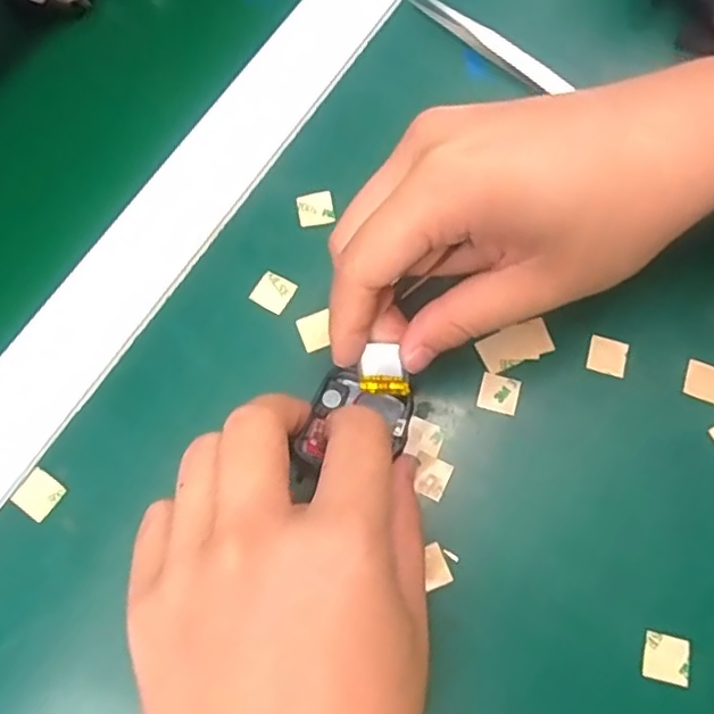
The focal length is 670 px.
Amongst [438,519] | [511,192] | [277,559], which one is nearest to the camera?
[277,559]

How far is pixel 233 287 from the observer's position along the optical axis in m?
0.283

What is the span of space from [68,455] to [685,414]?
9.59 inches

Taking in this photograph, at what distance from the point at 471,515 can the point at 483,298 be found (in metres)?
0.085

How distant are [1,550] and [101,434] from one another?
0.054m

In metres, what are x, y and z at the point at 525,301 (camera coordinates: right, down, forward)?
(0.056, -0.018, 0.222)

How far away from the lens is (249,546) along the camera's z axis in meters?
0.173

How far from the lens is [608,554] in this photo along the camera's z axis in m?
0.253

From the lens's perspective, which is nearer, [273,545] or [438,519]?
[273,545]

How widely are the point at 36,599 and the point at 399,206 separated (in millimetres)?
192

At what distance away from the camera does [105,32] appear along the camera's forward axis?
37.1 centimetres

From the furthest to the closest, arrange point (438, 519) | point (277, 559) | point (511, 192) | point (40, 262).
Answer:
point (40, 262), point (438, 519), point (511, 192), point (277, 559)

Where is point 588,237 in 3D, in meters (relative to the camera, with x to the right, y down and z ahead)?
(0.071, -0.037, 0.207)

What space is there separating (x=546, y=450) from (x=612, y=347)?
0.052 m

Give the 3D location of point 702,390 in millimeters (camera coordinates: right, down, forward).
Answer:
(139, 14, 272)

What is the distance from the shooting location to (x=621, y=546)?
25.4 cm

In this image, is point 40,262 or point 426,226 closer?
point 426,226

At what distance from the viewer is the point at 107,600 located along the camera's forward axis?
249 mm

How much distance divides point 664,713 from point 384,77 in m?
0.286

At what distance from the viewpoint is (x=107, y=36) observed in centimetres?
37.2

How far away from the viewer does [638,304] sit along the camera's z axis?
283 mm

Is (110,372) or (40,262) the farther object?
(40,262)

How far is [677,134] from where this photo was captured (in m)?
0.203
